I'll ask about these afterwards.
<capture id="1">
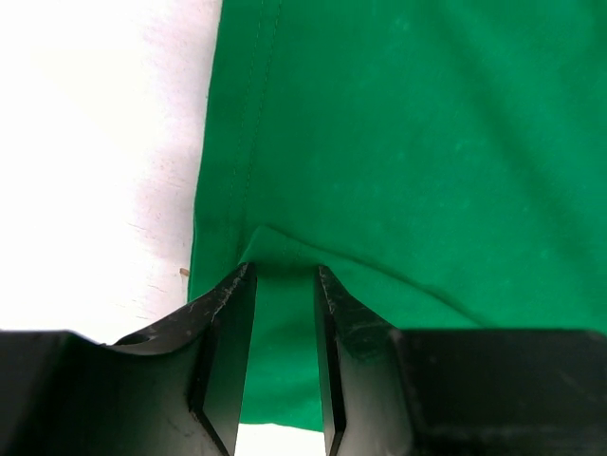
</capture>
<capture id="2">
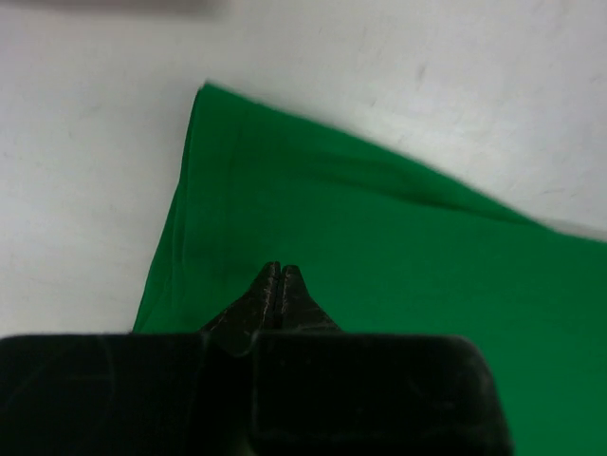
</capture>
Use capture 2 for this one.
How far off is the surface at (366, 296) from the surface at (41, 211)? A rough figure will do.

Somewhere around 18 centimetres.

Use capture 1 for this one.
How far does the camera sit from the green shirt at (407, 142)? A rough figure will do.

I'd say 14 centimetres.

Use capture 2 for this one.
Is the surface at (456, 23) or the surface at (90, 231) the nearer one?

The closer one is the surface at (456, 23).

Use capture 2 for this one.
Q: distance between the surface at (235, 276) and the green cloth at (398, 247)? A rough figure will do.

Roughly 9 centimetres in a straight line.

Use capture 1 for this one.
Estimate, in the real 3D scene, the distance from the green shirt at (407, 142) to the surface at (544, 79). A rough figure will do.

I'd say 5 centimetres.

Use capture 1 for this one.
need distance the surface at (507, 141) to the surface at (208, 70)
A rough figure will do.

roughly 11 centimetres

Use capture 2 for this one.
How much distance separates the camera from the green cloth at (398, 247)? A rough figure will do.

I'd estimate 19 centimetres.

